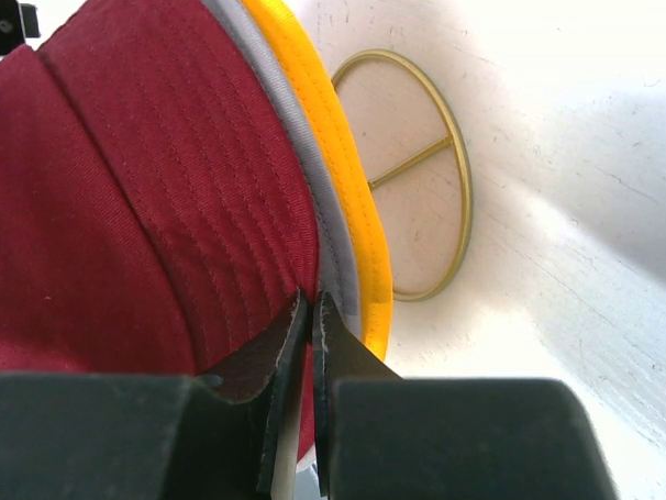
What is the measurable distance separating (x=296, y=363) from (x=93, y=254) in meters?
0.086

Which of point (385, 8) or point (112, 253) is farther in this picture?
point (385, 8)

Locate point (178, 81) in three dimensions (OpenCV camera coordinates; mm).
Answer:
(-47, -51, 131)

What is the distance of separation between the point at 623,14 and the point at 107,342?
0.187 m

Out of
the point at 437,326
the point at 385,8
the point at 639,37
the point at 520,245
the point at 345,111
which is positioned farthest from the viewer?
the point at 345,111

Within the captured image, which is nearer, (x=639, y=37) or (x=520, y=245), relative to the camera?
(x=639, y=37)

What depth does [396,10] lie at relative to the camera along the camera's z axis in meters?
0.204

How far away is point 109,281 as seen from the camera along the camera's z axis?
0.442ft

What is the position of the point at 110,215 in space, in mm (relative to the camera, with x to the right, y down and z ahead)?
(-69, -11, 133)

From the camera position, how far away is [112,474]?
0.096 feet

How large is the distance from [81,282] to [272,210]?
64 millimetres

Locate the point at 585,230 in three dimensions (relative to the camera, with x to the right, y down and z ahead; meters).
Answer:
(0.090, -0.007, 0.153)

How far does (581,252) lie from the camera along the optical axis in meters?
0.156

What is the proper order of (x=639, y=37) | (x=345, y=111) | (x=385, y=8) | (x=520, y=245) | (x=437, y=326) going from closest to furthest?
1. (x=639, y=37)
2. (x=520, y=245)
3. (x=385, y=8)
4. (x=437, y=326)
5. (x=345, y=111)

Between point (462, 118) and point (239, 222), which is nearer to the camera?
point (239, 222)

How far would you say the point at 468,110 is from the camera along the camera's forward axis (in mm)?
183

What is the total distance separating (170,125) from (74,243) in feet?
0.156

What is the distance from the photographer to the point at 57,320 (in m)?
0.134

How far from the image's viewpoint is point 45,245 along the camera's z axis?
133 millimetres

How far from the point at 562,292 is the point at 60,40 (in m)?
0.202

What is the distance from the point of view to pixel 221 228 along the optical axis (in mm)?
135

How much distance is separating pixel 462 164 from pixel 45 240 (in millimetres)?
162

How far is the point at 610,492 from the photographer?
0.030m
